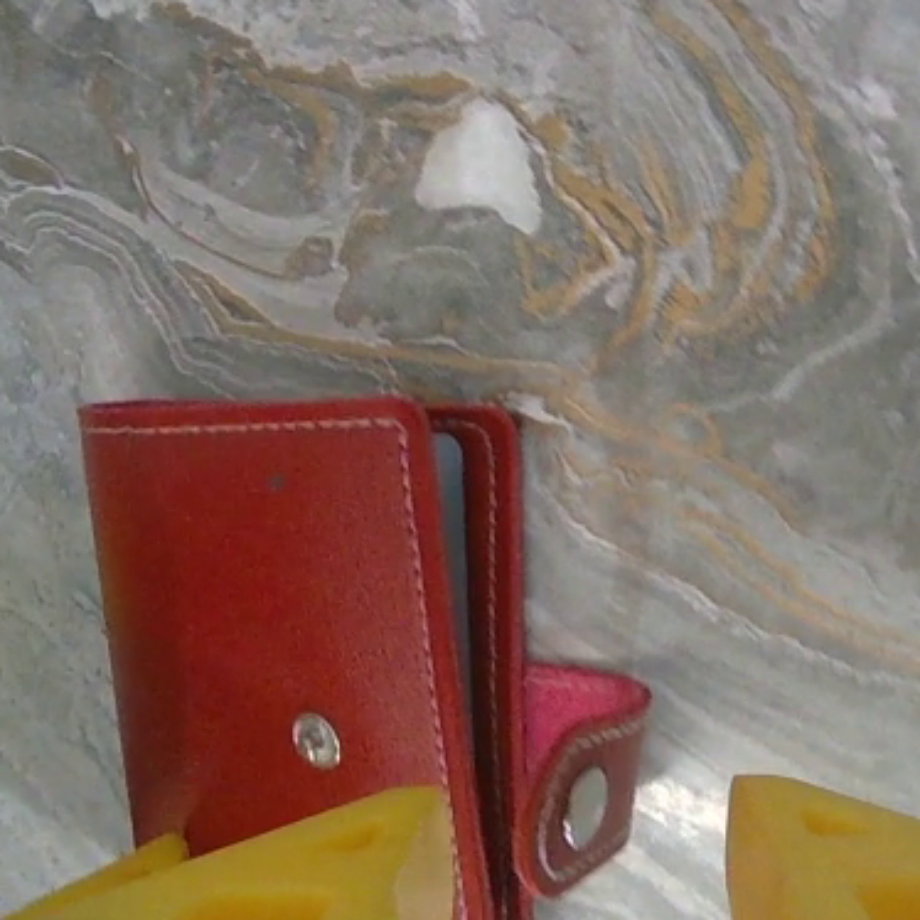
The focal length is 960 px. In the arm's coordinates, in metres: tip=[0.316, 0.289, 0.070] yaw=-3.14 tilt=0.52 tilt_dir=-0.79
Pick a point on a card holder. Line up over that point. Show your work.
Card holder: pixel (269, 613)
Going straight down, the gripper lands at: (720, 673)
Gap right in the picture ~ -0.065 m
Gap up in the picture ~ 0.009 m
Picture right, in the arm's axes = (cos(yaw), sin(yaw)) = (cos(-3.14), sin(-3.14)) = (-1.000, -0.002)
Picture up, in the arm's axes = (-sin(yaw), cos(yaw)) = (0.002, -1.000)
Move = gap right * picture right + gap up * picture up = -0.065 * (-1.000, -0.002) + 0.009 * (0.002, -1.000) = (0.065, -0.009) m
Target = tip + move = (0.316, 0.289) + (0.065, -0.009) = (0.381, 0.280) m
Length of the move = sqrt(0.065**2 + (-0.009)**2) = 0.066 m
Already lined up (within 0.02 m)? 0.066 >= 0.02, so no
